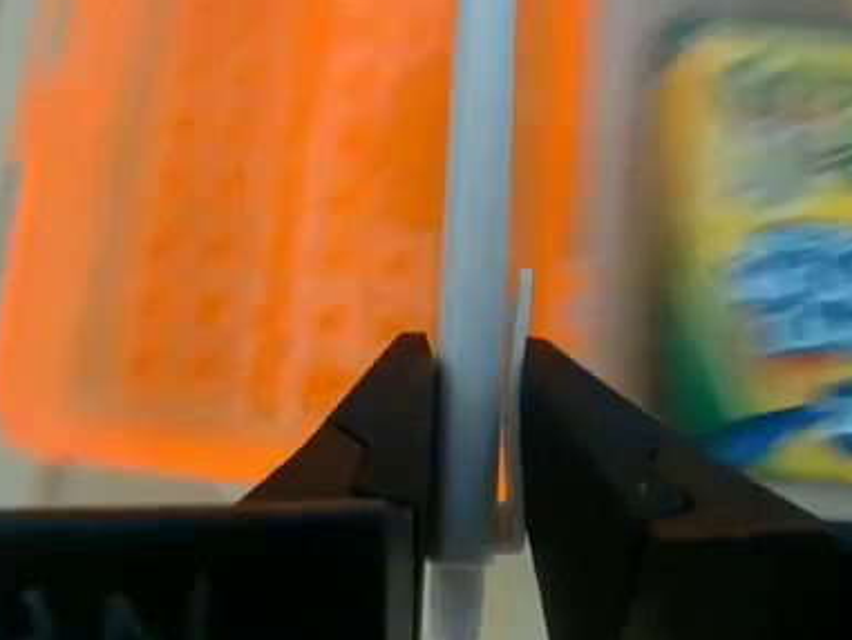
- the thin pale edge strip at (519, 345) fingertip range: 12 millimeters
